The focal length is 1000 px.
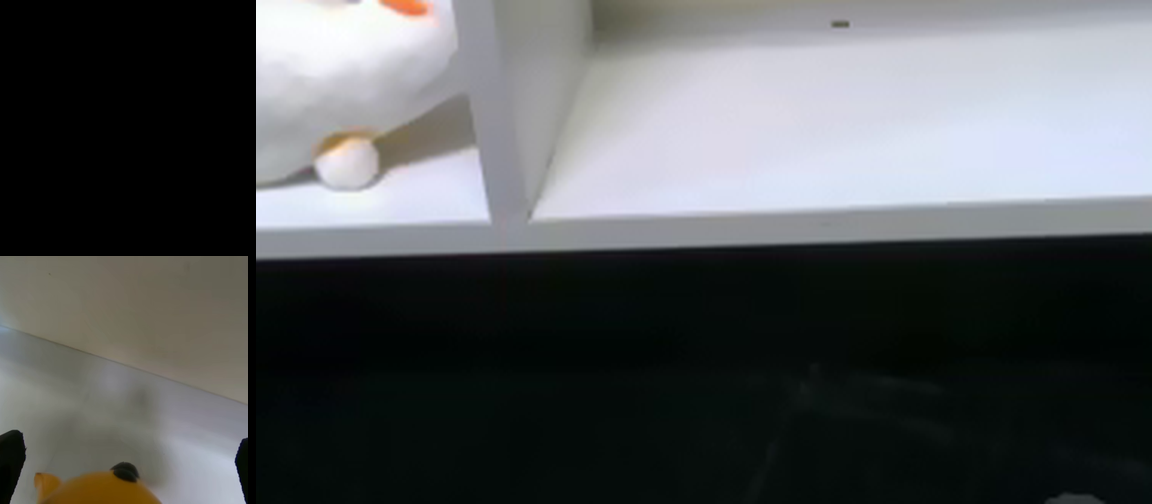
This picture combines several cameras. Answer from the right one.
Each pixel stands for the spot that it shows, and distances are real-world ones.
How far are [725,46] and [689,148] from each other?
100mm

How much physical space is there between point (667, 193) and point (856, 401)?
0.106 meters

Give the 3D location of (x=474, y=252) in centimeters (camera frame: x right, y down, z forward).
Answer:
(-7.6, 0.0, 32.5)

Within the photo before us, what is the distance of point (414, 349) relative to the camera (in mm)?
413

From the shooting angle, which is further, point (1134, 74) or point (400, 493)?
point (1134, 74)

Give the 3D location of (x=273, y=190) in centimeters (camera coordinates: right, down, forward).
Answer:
(-15.5, -2.2, 34.3)

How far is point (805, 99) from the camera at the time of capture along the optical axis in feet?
1.276

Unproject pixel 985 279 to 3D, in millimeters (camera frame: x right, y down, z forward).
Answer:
(112, 10, 430)

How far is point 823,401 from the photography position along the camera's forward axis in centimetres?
37.3

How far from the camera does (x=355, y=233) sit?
1.053 feet

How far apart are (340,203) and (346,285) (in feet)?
0.437

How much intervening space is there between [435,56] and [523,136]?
50 mm

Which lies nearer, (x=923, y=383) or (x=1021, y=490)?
(x=1021, y=490)

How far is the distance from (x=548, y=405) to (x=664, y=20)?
20.0 cm

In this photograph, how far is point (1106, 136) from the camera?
0.347 m

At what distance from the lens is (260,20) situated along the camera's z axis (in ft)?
1.072

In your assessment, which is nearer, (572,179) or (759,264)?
(572,179)

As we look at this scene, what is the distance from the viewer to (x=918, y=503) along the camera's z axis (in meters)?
0.331

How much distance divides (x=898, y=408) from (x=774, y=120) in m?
0.111

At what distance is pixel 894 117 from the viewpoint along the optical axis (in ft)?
1.214

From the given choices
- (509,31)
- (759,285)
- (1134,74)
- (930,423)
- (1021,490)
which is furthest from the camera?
(759,285)

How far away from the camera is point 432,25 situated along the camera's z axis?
0.336 meters

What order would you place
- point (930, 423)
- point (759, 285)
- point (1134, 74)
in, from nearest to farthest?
1. point (930, 423)
2. point (1134, 74)
3. point (759, 285)
